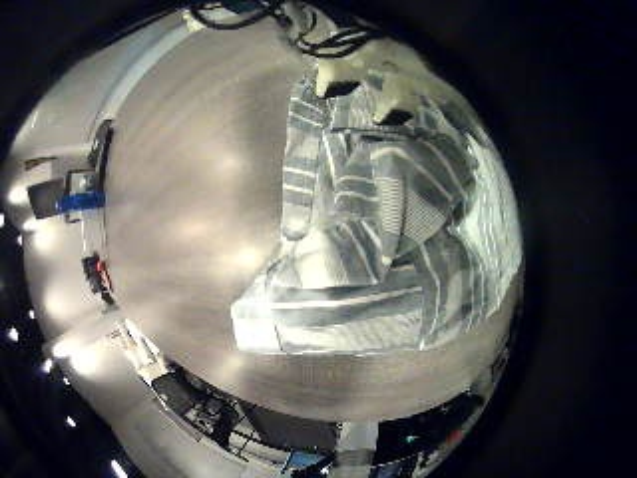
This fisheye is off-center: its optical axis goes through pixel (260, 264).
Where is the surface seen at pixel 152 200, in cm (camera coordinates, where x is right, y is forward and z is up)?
(-18.6, 21.1, 11.3)

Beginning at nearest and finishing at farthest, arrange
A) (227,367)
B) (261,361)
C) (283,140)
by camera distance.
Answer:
1. (283,140)
2. (261,361)
3. (227,367)

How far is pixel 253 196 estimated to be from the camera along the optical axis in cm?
13.2

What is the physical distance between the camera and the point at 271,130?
107 millimetres

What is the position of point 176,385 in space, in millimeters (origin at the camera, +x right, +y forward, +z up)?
(-670, 884, -971)

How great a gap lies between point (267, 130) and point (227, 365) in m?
0.326

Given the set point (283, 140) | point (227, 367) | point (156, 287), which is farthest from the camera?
point (156, 287)

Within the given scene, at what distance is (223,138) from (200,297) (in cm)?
20.7

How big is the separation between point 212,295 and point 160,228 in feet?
0.475

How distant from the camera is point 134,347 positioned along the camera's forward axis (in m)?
1.771

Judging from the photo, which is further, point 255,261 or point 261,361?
point 261,361

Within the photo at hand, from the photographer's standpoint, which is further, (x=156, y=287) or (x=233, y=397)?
(x=233, y=397)

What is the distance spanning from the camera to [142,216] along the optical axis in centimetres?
23.8

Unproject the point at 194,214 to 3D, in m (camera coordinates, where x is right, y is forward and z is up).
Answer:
(-0.081, 0.171, 0.064)

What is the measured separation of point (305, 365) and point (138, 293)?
44.3 cm

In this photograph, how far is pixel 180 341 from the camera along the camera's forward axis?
0.936 ft

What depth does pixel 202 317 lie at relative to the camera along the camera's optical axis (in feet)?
0.711

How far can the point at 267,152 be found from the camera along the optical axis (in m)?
0.115

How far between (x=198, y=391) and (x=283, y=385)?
140.5 cm

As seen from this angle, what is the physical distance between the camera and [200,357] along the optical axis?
0.861 feet

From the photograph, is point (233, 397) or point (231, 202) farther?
point (233, 397)

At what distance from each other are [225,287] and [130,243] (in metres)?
0.319

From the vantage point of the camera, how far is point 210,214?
0.160m
